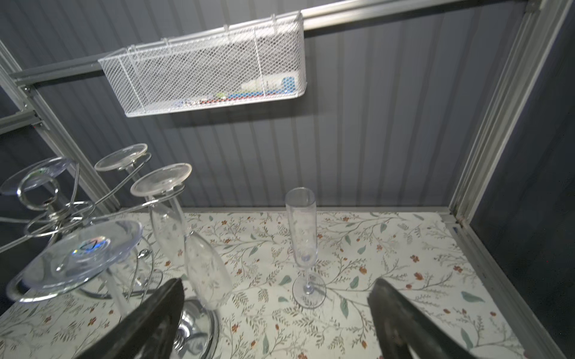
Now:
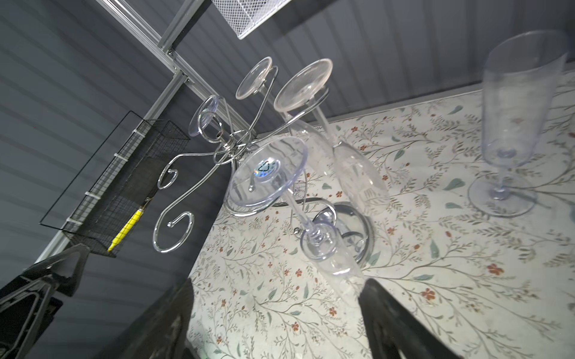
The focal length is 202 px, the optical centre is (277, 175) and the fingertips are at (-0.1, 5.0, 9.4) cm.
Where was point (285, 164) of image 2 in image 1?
[113, 245]
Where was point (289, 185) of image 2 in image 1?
[102, 269]
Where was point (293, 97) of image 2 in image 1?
[153, 185]
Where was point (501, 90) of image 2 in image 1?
[294, 215]
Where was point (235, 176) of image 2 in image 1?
[47, 252]
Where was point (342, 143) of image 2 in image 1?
[193, 233]
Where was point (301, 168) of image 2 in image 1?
[124, 252]
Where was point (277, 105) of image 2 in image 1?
[134, 188]
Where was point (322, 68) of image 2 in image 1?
[184, 169]
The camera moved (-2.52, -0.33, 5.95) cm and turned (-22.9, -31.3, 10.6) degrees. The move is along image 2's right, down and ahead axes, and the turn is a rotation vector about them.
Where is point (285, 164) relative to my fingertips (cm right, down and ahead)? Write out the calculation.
In image 1: (113, 245)
Lens distortion: small
Without the rotation = (113, 245) rotated by (22.9, 31.3, -10.6) degrees = (259, 168)
Shift in x = 259 - 285 = -26 px
Pixels from centre = 259 - 277 = -18 px
Depth = (focal length * move right - pixels from centre * move ahead) / shift = (202 * (-2.52) - (-18) * 5.95) / (-26) = (-509.04 - (-107.1)) / (-26) = -401.94 / (-26) = 15.5 cm
Right of the camera = (x - centre x) * depth / focal length = (285 - 277) * 15.5 / 202 = 0.6 cm
Down from the camera = (y - centre y) * depth / focal length = (164 - 175) * 15.5 / 202 = -0.8 cm
Offset = (right, down, depth) - fingertips = (0.6, -0.8, 15.5) - (-0.1, 5.0, 9.4) = (0.7, -5.8, 6.1) cm
Between the fingers? no
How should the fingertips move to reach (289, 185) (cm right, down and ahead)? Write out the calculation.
In image 1: (102, 269)
Lens distortion: small
Without the rotation = (102, 269) rotated by (22.9, 31.3, -10.6) degrees = (258, 184)
Shift in x = 258 - 289 = -31 px
Pixels from centre = 258 - 277 = -19 px
Depth = (focal length * move right - pixels from centre * move ahead) / shift = (202 * (-2.52) - (-19) * 5.95) / (-31) = (-509.04 - (-113.05)) / (-31) = -395.99 / (-31) = 12.8 cm
Right of the camera = (x - centre x) * depth / focal length = (289 - 277) * 12.8 / 202 = 0.8 cm
Down from the camera = (y - centre y) * depth / focal length = (185 - 175) * 12.8 / 202 = 0.6 cm
Offset = (right, down, depth) - fingertips = (0.8, 0.6, 12.8) - (-0.1, 5.0, 9.4) = (0.9, -4.4, 3.4) cm
Between the fingers? no
